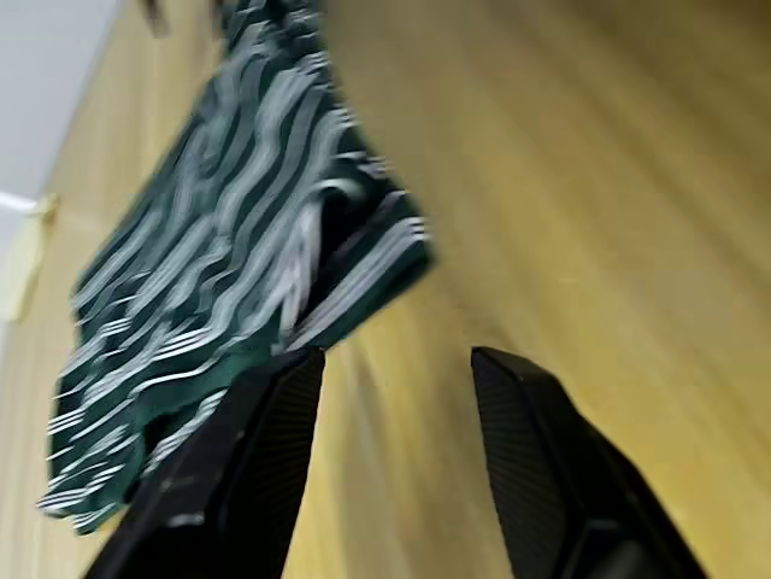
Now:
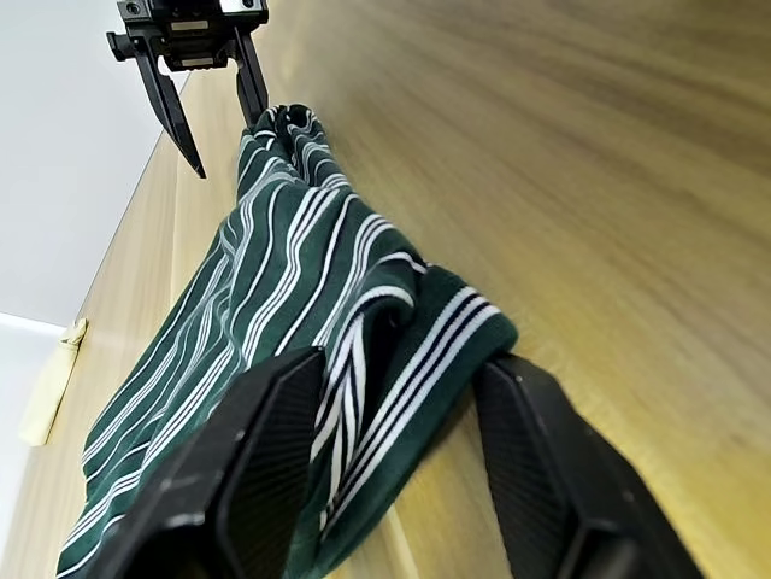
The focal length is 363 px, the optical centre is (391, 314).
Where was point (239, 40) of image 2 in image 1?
out of view
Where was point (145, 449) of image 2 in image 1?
[131, 300]
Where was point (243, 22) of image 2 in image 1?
out of view
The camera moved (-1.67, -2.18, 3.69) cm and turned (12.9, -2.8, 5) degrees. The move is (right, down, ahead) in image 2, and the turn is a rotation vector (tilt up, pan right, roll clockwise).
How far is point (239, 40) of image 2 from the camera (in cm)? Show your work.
In image 1: out of view, so can't triangulate
Depth by eye ≈ 25.5 cm
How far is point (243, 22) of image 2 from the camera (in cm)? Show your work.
In image 1: out of view, so can't triangulate
Depth by eye ≈ 24.8 cm
